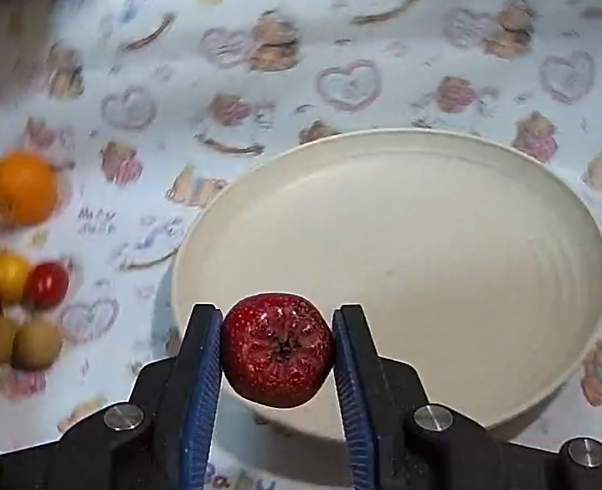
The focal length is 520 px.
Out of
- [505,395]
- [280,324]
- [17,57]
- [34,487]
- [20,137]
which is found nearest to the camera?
[34,487]

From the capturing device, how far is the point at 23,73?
11.17 inches

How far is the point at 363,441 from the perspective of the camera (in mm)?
82

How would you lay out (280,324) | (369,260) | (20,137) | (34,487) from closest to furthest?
(34,487), (280,324), (369,260), (20,137)

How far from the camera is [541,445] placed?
16.6cm

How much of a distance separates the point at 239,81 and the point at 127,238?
11.5 centimetres

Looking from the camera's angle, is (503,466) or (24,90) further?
(24,90)

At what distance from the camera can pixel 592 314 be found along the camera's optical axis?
0.181 meters

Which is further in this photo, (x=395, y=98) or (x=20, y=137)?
(x=20, y=137)

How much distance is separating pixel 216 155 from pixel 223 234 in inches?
2.99

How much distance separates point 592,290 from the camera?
0.637 feet

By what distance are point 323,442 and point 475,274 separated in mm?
104

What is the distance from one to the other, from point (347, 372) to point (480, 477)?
39mm

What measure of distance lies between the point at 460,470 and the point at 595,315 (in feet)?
0.466

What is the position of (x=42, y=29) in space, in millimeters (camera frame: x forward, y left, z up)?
(264, 158, 128)

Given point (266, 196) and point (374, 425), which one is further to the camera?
point (266, 196)

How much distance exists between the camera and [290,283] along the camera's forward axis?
243 mm

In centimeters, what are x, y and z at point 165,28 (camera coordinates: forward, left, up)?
(25.8, 7.5, 11.8)

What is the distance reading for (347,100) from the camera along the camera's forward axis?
28.6 cm

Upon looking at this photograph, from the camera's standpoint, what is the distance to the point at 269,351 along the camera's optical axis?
0.113m

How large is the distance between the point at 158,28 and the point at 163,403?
23.2cm

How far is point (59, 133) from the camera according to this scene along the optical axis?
307mm

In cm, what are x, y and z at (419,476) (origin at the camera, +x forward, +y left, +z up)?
(7.3, -1.9, -3.6)
